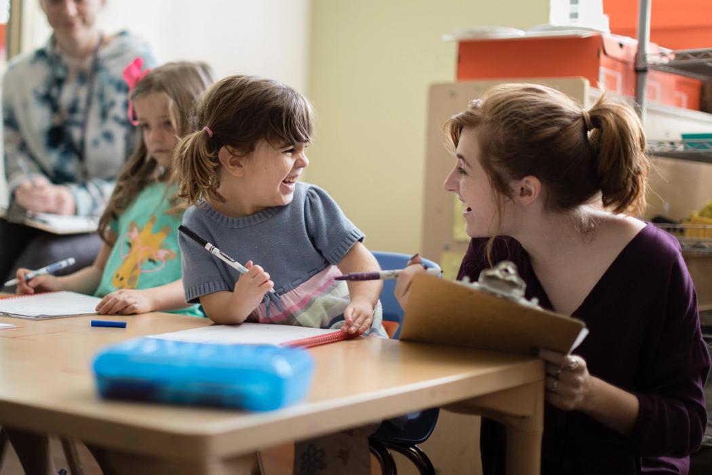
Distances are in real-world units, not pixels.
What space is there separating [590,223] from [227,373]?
0.74 m

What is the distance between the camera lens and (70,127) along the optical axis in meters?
2.68

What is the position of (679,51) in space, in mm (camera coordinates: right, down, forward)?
(802, -461, 2016)

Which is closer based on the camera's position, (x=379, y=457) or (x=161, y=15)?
(x=379, y=457)

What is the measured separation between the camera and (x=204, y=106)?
1437mm

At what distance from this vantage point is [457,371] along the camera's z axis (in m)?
0.85

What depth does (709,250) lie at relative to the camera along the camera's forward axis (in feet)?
6.32

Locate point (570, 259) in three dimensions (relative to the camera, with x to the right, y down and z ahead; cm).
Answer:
(32, 3, 120)

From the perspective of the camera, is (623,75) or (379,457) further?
(623,75)

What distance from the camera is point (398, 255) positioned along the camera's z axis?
5.47ft

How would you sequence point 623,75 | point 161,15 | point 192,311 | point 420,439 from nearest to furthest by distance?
point 420,439
point 192,311
point 623,75
point 161,15

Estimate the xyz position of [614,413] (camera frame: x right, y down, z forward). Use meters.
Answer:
(0.34, 0.23, 1.06)

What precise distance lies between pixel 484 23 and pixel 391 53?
0.46 m

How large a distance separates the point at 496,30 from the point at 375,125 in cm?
150

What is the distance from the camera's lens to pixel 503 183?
1.18m

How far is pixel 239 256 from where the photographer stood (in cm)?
138

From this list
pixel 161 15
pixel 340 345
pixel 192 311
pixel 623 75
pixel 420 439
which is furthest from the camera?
pixel 161 15

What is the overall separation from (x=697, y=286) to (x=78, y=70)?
201cm

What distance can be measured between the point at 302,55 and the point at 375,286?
281cm

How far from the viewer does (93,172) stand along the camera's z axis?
2.65m

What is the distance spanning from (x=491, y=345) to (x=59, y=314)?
2.44ft

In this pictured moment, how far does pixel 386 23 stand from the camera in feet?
12.3

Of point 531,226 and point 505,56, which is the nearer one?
point 531,226
